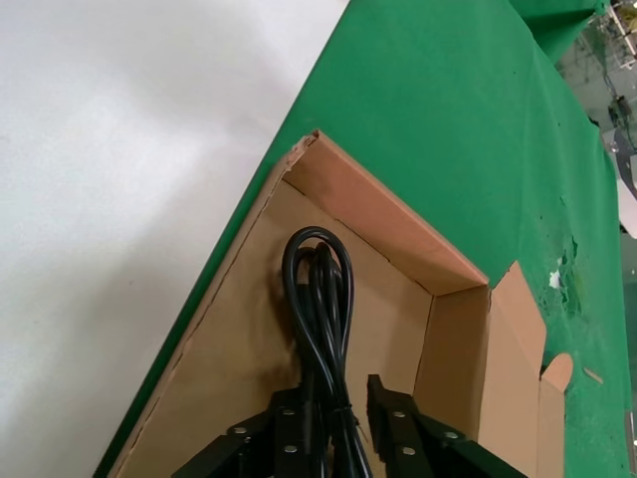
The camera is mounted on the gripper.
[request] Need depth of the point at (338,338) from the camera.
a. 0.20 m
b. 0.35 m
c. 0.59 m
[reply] a
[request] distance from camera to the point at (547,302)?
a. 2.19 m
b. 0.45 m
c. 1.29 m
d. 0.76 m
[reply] b
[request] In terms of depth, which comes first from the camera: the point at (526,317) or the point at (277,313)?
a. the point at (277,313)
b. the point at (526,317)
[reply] a
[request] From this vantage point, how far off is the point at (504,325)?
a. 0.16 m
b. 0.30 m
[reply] b
